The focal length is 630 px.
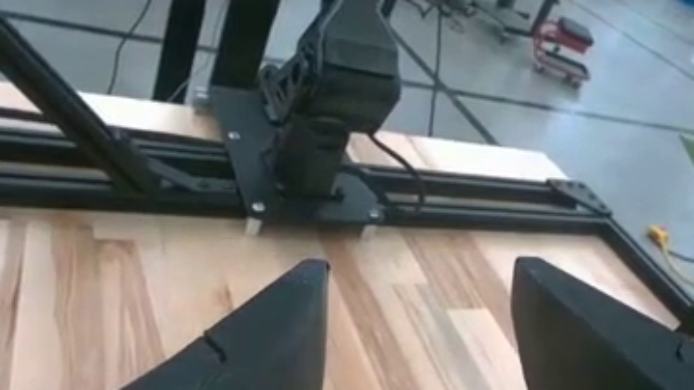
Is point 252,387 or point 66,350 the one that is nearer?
point 252,387

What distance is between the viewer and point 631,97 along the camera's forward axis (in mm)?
4418

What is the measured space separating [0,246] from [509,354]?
1.229 ft

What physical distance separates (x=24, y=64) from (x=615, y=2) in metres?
5.536

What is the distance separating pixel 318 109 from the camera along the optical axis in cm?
48.7

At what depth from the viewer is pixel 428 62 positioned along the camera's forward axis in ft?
11.883

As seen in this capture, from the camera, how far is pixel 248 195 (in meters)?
0.508

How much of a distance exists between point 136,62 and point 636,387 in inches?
101.21

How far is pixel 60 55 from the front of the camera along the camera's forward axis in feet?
7.582

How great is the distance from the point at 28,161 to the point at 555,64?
417.1 cm

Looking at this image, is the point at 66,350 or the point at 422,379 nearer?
the point at 66,350

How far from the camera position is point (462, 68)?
3704 mm

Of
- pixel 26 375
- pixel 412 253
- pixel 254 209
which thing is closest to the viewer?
pixel 26 375

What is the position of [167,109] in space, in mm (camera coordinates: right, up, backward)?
(-177, 85, -621)

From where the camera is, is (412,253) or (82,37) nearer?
(412,253)

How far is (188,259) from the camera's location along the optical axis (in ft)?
1.522

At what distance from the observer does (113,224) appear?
0.467m

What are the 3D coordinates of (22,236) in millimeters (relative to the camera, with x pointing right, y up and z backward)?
(-220, -28, -429)

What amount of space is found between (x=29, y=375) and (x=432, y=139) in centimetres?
52.3

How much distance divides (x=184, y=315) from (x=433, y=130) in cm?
256.6

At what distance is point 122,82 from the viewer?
2294 millimetres

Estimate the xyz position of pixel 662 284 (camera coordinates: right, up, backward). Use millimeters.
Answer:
(323, -92, -637)

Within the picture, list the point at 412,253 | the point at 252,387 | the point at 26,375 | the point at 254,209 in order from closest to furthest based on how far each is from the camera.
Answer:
the point at 252,387
the point at 26,375
the point at 254,209
the point at 412,253
